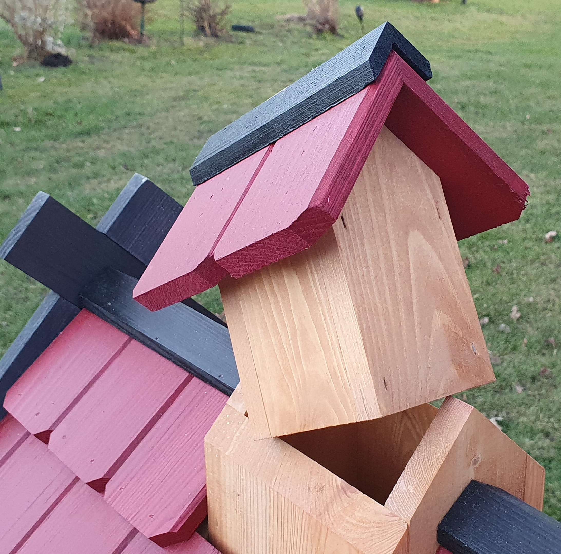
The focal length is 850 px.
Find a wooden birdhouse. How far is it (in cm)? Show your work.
Position in the image: (341, 243)
Opposite edges: (299, 431), (389, 26)
Size in the image = sqrt((389 - 299)**2 + (431 - 26)**2) = 415 px
Physical size ~ 21.7 cm
Depth = focal length * physical size / size in the image = 850 * 21.7 / 415 = 44.4 cm
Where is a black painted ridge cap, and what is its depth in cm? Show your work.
Position in the image: (305, 99)
Opposite edges: (189, 170), (407, 40)
Size in the image = sqrt((407 - 189)**2 + (170 - 40)**2) = 254 px
Physical size ~ 13.1 cm
Depth = focal length * physical size / size in the image = 850 * 13.1 / 254 = 43.8 cm
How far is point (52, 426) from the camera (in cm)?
59.0
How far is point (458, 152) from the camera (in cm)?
45.8
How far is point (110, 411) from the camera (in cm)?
57.7
